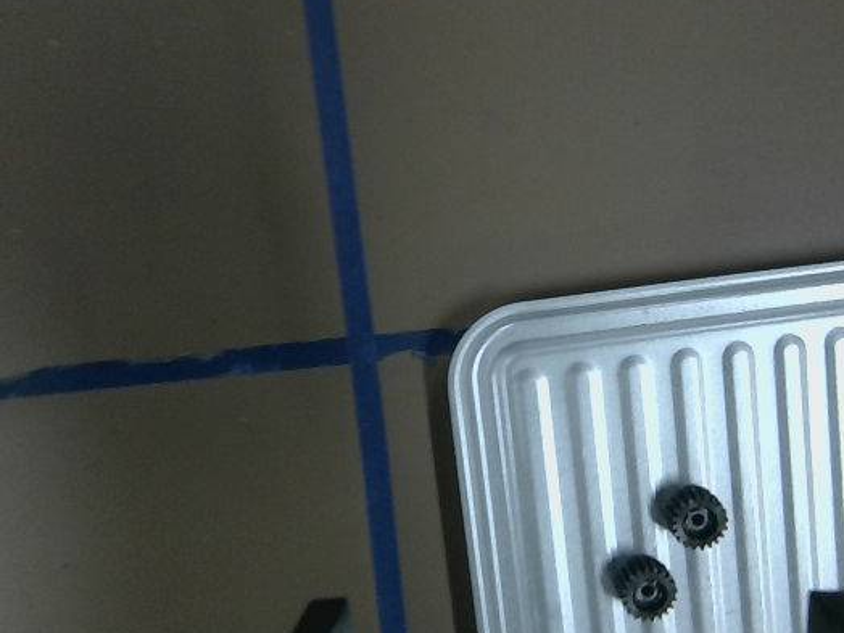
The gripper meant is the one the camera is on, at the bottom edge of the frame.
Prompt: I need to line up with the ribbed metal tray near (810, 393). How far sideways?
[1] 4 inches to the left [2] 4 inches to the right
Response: [2]

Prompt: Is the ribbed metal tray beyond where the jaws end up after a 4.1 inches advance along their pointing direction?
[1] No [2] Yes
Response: [2]

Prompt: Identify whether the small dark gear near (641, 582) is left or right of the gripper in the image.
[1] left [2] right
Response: [2]

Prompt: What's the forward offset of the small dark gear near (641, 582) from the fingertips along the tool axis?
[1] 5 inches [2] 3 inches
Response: [1]

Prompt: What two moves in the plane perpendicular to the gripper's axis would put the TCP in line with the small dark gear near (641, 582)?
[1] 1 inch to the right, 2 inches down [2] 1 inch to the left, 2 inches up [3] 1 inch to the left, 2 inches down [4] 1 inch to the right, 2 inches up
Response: [1]

